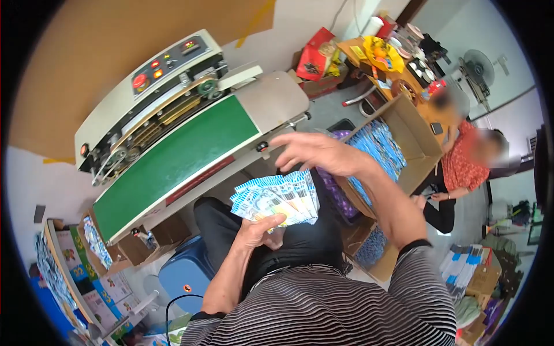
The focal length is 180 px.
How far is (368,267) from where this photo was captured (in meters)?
0.776

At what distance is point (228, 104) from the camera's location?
1.477 feet

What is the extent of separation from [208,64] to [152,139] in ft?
0.840

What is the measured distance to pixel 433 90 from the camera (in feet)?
1.850

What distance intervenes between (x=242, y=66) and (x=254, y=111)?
131 mm

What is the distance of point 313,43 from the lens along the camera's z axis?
0.811 meters

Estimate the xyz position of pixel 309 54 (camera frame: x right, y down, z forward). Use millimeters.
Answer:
(176, -662, 854)

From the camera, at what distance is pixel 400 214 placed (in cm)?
25.6

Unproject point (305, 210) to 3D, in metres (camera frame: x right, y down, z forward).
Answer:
(0.047, 0.071, 0.301)

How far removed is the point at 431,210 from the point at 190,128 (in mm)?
1592

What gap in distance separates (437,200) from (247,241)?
4.732 ft

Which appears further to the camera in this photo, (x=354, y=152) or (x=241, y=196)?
(x=241, y=196)

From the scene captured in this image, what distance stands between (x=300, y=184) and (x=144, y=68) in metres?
0.485

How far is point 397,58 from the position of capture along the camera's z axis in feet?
2.121

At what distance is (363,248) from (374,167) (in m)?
0.784

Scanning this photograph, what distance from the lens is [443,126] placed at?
0.691 meters

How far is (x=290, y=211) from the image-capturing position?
0.301 metres

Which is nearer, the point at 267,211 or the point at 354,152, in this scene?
the point at 354,152

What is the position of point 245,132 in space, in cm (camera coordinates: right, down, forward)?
(-8.5, -9.6, 44.2)

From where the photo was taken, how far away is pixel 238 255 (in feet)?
1.107
